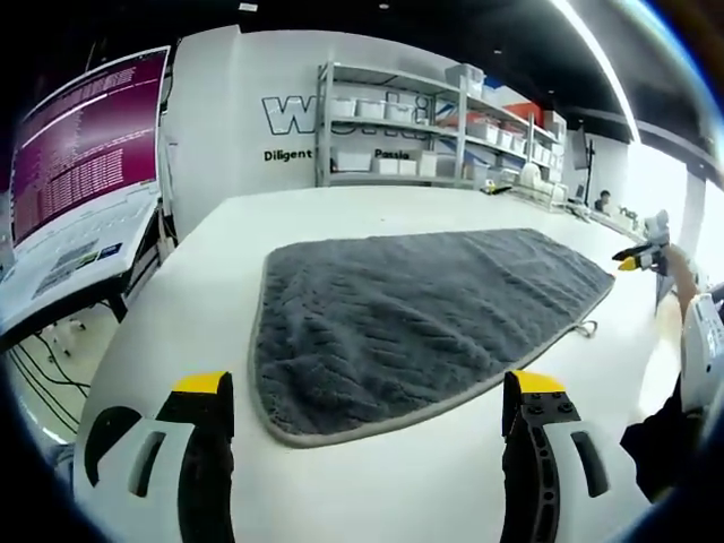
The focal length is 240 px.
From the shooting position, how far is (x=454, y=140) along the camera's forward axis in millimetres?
2861

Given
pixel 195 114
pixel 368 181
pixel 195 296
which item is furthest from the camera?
pixel 368 181

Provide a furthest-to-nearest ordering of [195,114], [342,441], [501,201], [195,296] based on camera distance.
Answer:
[195,114]
[501,201]
[195,296]
[342,441]

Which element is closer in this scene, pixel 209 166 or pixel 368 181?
pixel 209 166

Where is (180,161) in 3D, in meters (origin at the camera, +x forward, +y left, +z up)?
(1.713, 1.925, 1.132)

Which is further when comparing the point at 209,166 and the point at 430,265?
the point at 209,166

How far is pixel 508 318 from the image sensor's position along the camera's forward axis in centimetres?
23.4

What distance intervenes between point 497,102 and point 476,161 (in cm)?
107.2

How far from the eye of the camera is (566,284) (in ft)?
0.995

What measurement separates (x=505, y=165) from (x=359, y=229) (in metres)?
4.087

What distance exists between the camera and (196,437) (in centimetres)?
4.9

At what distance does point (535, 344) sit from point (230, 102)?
9.533ft

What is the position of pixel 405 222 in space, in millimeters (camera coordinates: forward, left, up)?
(560, -92, 116)

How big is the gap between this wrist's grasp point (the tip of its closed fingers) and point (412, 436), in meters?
0.069

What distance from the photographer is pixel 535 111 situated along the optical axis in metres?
3.171

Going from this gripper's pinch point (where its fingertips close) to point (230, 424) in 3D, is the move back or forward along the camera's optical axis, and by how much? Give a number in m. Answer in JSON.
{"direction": "back", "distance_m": 0.049}

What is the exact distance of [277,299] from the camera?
250mm

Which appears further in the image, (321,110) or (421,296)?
(321,110)

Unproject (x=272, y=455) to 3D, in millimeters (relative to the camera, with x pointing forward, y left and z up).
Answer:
(111, 61, -118)

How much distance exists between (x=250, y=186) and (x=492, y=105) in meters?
3.180

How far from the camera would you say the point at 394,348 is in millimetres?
198

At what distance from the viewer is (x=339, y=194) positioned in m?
0.893

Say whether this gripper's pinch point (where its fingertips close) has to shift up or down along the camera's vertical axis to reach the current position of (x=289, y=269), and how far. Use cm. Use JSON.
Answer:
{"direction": "up", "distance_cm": 5.2}

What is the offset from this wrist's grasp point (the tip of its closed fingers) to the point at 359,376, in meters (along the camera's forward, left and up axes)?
(0.043, 0.003, -0.028)

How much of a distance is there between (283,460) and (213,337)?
14.7 cm

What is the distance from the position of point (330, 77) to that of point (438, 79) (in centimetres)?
180.4

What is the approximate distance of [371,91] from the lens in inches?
90.32
